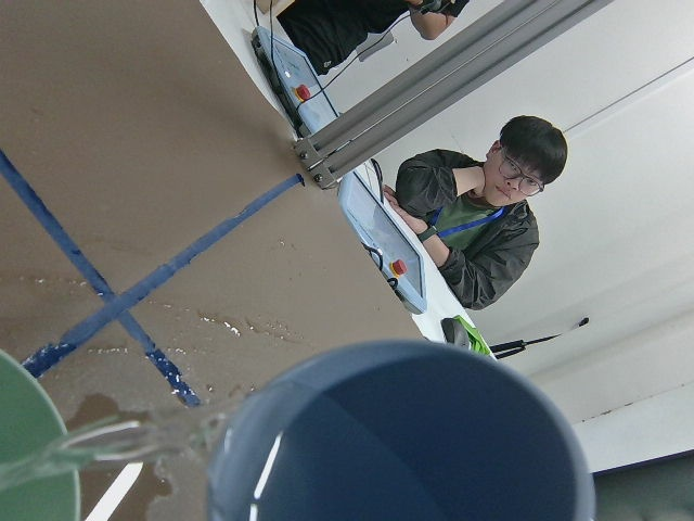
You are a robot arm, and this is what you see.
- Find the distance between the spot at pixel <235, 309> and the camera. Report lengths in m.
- 0.376 m, roughly.
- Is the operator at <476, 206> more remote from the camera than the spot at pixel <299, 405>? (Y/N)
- Y.
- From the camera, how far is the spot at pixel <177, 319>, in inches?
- That's 12.6 in.
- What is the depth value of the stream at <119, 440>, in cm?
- About 24.7 cm.
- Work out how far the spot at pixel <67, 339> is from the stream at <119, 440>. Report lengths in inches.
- Best guess: 2.2 in.
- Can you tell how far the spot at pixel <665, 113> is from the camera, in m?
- Approximately 2.203 m.
